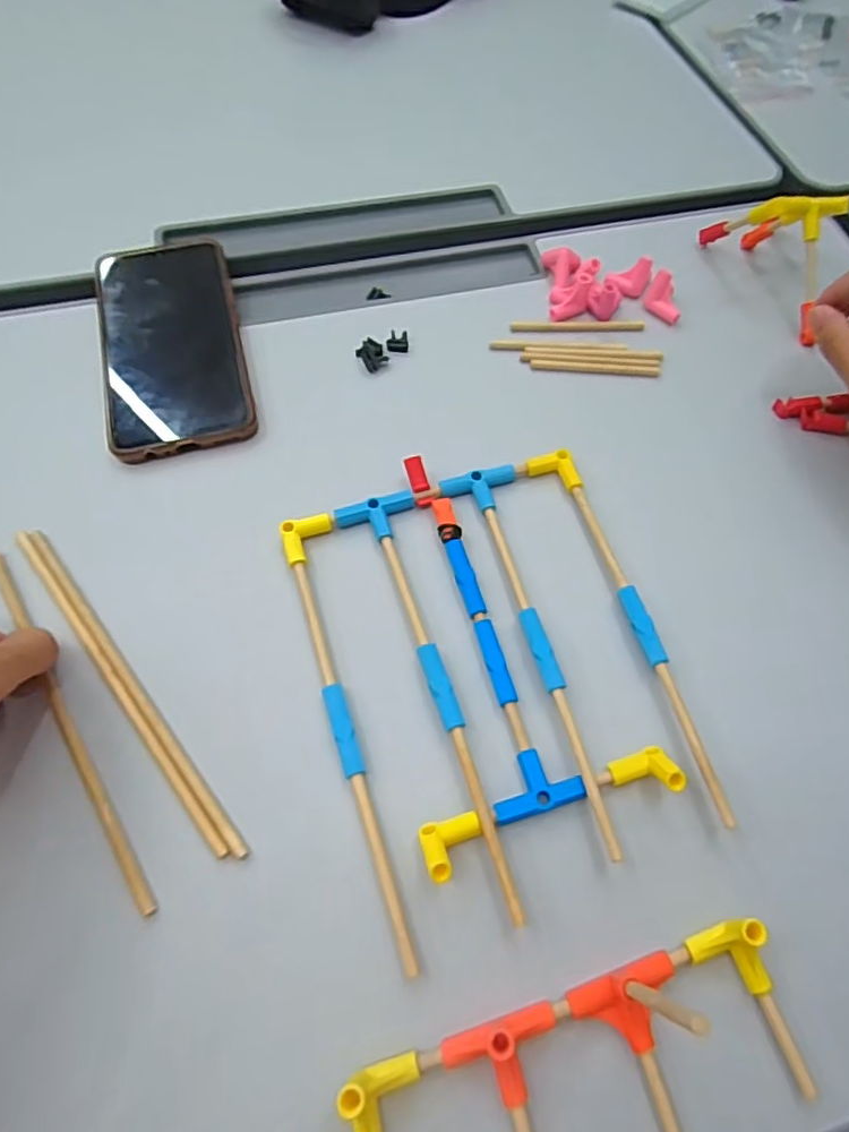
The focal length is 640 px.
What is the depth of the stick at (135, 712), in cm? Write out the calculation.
Edges: (27, 532), (235, 859)
True size across the line of sight: about 17.2 cm
Apparent size = sqrt((235 - 27)^2 + (859 - 532)^2) = 388 px
Distance = focal length * true size / apparent size = 640 * 17.2 / 388 = 28.4 cm
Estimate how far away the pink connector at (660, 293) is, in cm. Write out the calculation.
Edges: (660, 269), (671, 325)
True size across the line of sight: about 3.7 cm
Apparent size = sqrt((671 - 660)^2 + (325 - 269)^2) = 57 px
Distance = focal length * true size / apparent size = 640 * 3.7 / 57 = 41.5 cm
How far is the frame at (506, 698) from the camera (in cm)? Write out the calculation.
Edges: (346, 504), (520, 925)
True size across the line of sight: about 20.8 cm
Apparent size = sqrt((520 - 346)^2 + (925 - 504)^2) = 456 px
Distance = focal length * true size / apparent size = 640 * 20.8 / 456 = 29.2 cm
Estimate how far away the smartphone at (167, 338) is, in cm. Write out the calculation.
Edges: (150, 247), (187, 451)
True size across the line of sight: about 12.1 cm
Apparent size = sqrt((187 - 150)^2 + (451 - 247)^2) = 207 px
Distance = focal length * true size / apparent size = 640 * 12.1 / 207 = 37.4 cm
